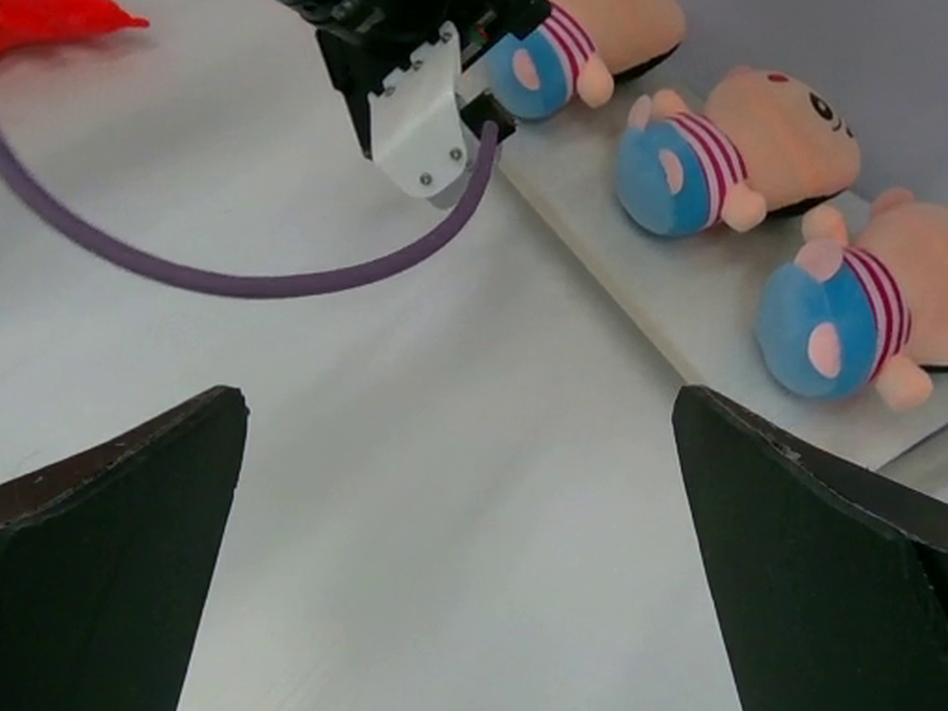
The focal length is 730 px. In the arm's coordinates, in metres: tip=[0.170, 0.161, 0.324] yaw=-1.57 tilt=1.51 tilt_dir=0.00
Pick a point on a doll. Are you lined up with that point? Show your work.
Doll: at (924, 296)
Spot straight below the gripper: (389, 675)
Offset right in the picture ≈ 0.291 m
Offset up in the picture ≈ 0.182 m
Picture right, in the arm's axes = (cos(yaw), sin(yaw)) = (cos(-1.57), sin(-1.57)) = (0.001, -1.000)
Picture up, in the arm's axes = (-sin(yaw), cos(yaw)) = (1.000, 0.001)
Move = offset right × picture right + offset up × picture up = 0.291 × (0.001, -1.000) + 0.182 × (1.000, 0.001) = (0.182, -0.291) m
Target = tip + move = (0.170, 0.161) + (0.182, -0.291) = (0.352, -0.130) m
Distance to move = √(0.182² + (-0.291)²) = 0.343 m
Lined up (within 0.02 m)? 0.343 ≥ 0.02, so no
